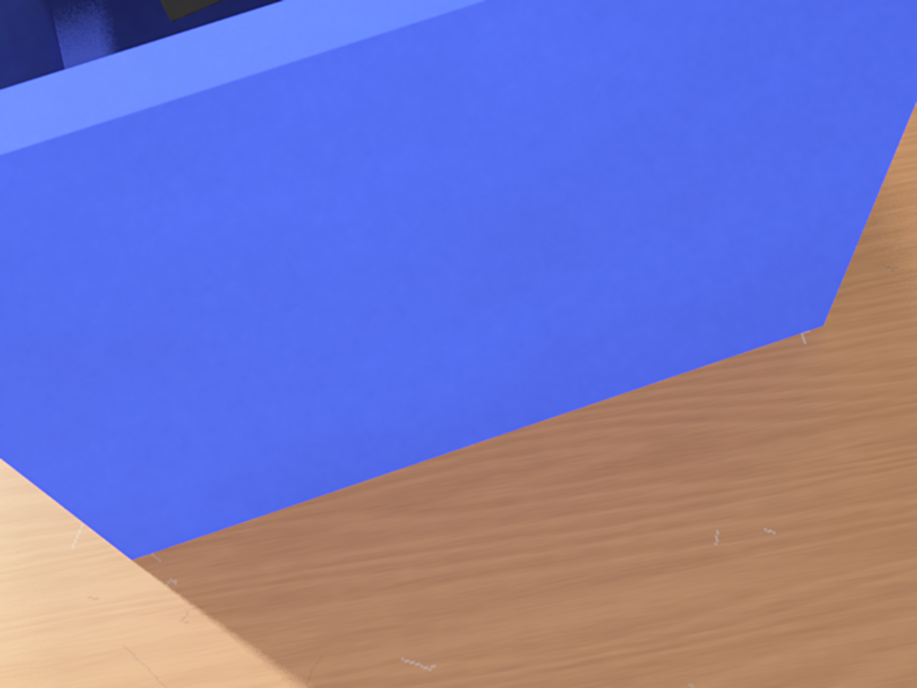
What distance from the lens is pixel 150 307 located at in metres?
0.217

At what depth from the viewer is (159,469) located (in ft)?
0.912

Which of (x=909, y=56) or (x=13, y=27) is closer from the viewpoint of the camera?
(x=909, y=56)

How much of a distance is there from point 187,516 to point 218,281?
0.110 metres

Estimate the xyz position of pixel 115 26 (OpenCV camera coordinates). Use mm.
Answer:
(-114, -106, 398)

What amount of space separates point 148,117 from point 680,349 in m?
0.178

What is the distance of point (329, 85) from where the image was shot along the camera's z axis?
0.180 m

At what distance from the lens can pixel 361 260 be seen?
22.6 centimetres

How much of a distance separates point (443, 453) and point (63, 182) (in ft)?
0.542

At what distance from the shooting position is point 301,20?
0.577 ft

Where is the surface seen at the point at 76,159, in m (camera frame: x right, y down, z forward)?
(-0.056, -0.027, 0.176)

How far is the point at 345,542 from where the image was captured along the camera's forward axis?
0.318 metres

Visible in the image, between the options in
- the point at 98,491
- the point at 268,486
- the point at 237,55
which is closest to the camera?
the point at 237,55

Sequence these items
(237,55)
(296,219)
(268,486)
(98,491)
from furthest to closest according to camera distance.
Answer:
(268,486), (98,491), (296,219), (237,55)

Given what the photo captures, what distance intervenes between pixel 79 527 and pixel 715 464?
0.568ft

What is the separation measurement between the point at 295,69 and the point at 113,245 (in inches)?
1.84

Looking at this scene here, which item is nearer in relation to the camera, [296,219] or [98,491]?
[296,219]

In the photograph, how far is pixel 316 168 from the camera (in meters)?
0.197

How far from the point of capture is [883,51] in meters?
0.220

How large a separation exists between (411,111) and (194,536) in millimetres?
169

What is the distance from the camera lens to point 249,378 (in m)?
0.253

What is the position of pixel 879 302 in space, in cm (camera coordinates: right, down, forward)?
(11.8, -1.2, 33.3)

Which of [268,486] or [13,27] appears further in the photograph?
[13,27]
